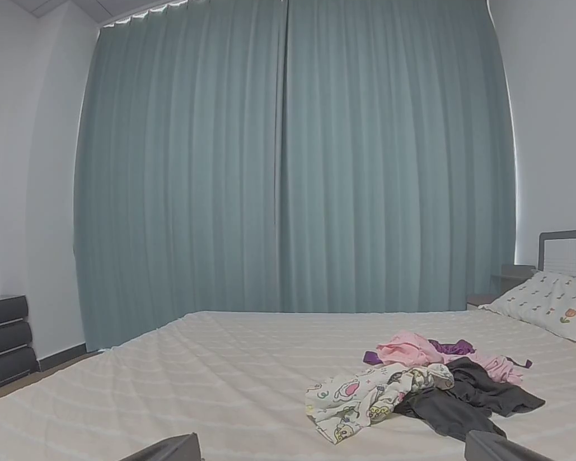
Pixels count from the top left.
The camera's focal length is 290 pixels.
### Depth of the spot at (281, 227) from the viewer?
1.89 meters.

### distance camera the spot at (523, 151)
The depth is 1.56 meters.

### How far does the spot at (329, 288) lie from the point of view of this shot?
I'd estimate 1.81 meters.

### Less than 0.3 meters from the camera: is that where the spot at (390, 387) is? Yes or no?
no

